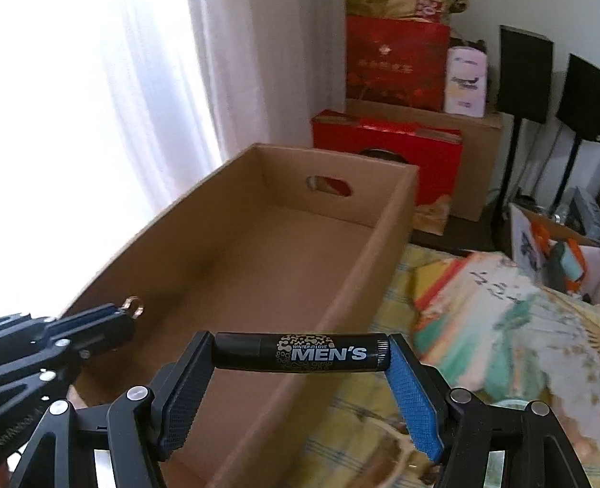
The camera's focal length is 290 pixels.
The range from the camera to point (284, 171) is 42.0 centimeters.
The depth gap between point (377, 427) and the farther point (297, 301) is 11.3 centimeters.
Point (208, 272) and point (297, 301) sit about 13.3 centimeters from each other.
